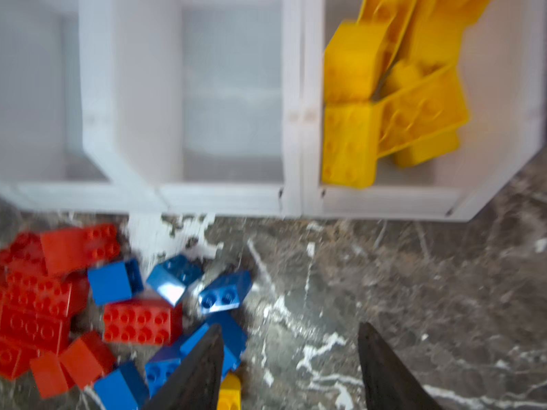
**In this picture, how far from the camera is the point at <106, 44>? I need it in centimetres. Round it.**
Around 14 centimetres.

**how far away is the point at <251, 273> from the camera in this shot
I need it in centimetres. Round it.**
Roughly 22 centimetres.

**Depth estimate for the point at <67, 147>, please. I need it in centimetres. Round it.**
Around 24 centimetres.

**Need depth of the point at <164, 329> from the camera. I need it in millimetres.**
Roughly 211 millimetres from the viewpoint.

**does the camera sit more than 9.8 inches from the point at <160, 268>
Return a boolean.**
False

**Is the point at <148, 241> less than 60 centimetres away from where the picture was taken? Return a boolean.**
True

